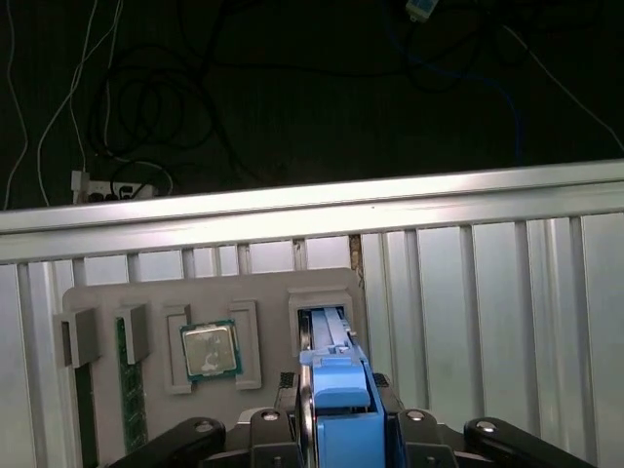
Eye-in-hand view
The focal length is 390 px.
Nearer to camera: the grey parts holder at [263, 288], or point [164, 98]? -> The grey parts holder at [263, 288].
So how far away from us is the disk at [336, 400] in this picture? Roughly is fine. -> Approx. 5 inches.
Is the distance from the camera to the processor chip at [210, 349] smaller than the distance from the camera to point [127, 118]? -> Yep.
